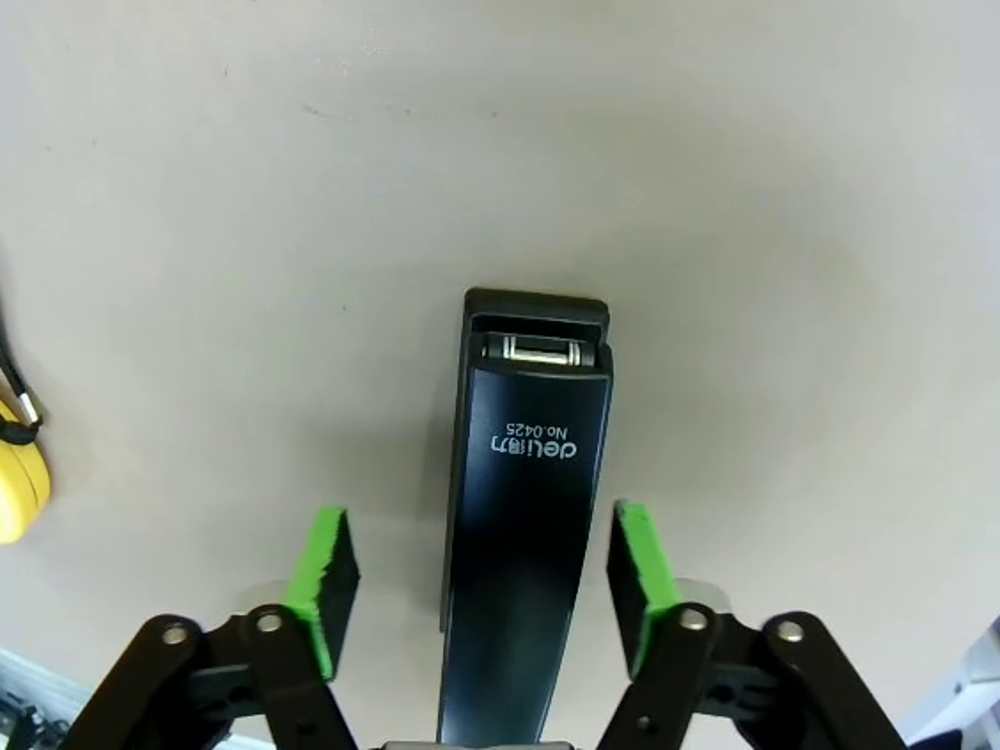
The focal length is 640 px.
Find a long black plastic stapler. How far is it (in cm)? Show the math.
Pixel: (527, 433)
Edge pixels: (448, 514), (588, 525)
Apparent span = sqrt((588 - 448)^2 + (525 - 514)^2) = 140 px
Real span ≈ 2.8 cm
Depth = focal length * real span / apparent span = 640 * 2.8 / 140 = 12.8 cm
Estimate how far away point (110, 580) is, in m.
0.209
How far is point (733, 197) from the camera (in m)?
0.133
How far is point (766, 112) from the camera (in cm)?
12.4
